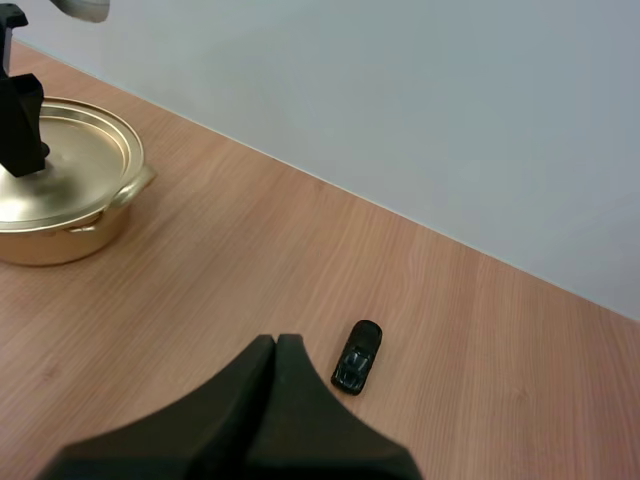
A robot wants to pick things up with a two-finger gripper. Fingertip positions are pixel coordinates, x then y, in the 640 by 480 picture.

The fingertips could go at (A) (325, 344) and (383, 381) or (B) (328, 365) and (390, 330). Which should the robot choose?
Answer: A

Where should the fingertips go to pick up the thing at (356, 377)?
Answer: [[330, 346], [380, 372]]

